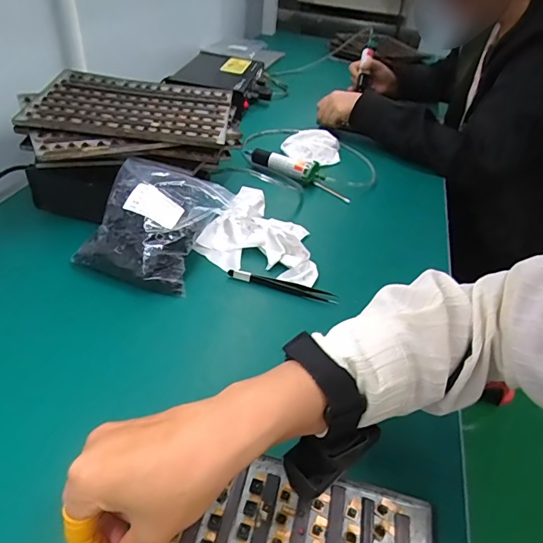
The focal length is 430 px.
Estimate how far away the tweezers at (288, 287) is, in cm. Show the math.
Edges: (228, 271), (336, 300)
Physical size across the view ≈ 12.7 cm
Size in pixels = √((336 − 228)² + (300 − 271)²) = 112 px
Depth = focal length × physical size ÷ size in pixels = 430 × 12.7 ÷ 112 = 48.8 cm
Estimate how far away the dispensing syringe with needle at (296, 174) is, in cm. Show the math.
Edges: (250, 158), (349, 200)
Physical size across the view ≈ 17.2 cm
Size in pixels = √((349 − 250)² + (200 − 158)²) = 108 px
Depth = focal length × physical size ÷ size in pixels = 430 × 17.2 ÷ 108 = 68.5 cm
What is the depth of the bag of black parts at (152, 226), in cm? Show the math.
Edges: (182, 170), (123, 281)
Physical size across the view ≈ 14.8 cm
Size in pixels = √((182 − 123)² + (281 − 170)²) = 126 px
Depth = focal length × physical size ÷ size in pixels = 430 × 14.8 ÷ 126 = 50.5 cm
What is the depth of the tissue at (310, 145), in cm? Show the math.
Edges: (280, 145), (340, 160)
Physical size across the view ≈ 10.8 cm
Size in pixels = √((340 − 280)² + (160 − 145)²) = 62 px
Depth = focal length × physical size ÷ size in pixels = 430 × 10.8 ÷ 62 = 74.9 cm
